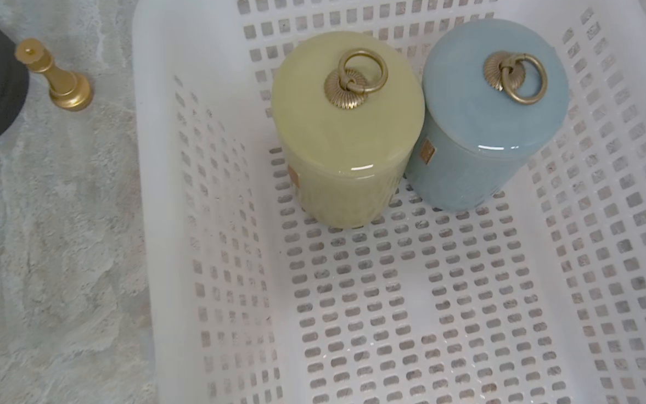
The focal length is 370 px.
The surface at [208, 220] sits 196mm from the camera.
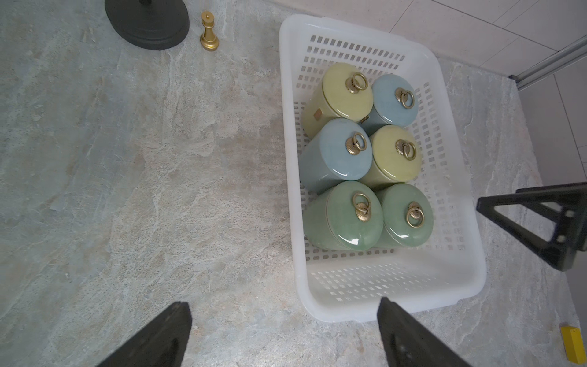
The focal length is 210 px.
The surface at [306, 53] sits 301mm from the camera.
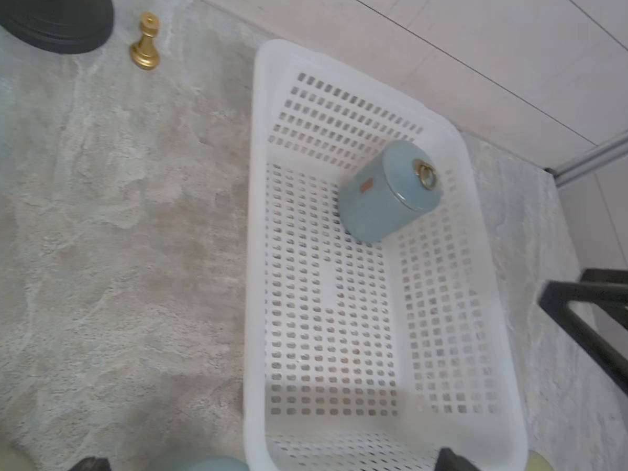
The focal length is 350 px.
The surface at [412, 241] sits 439mm from the camera.
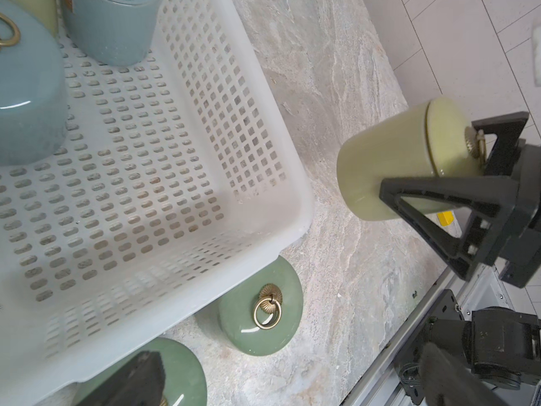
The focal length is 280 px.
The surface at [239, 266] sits 211mm from the camera.
